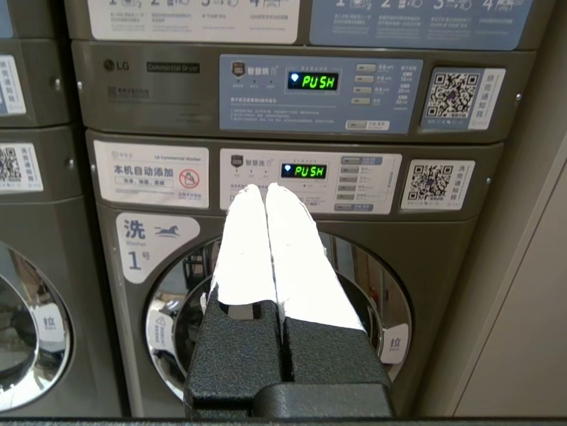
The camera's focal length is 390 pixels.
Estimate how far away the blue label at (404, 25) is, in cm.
52.1
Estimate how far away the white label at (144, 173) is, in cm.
65.8
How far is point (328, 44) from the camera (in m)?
0.516
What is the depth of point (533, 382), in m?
0.799
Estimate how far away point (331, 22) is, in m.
0.503
